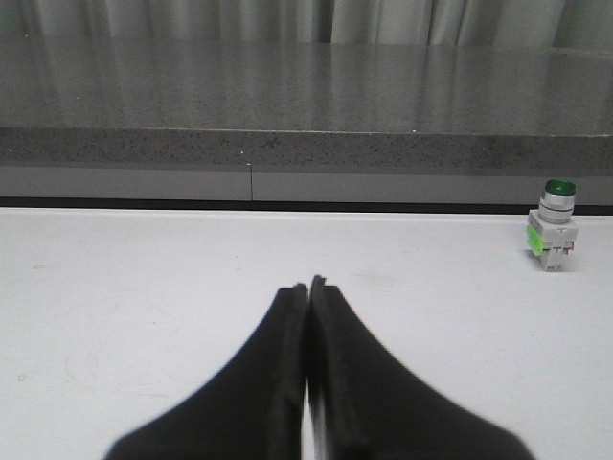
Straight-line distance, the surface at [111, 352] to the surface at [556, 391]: 31.0 centimeters.
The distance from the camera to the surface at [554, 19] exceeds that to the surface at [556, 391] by 72.9 centimeters.
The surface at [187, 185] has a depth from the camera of 53.3 centimeters.
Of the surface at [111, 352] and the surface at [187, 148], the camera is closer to the surface at [111, 352].
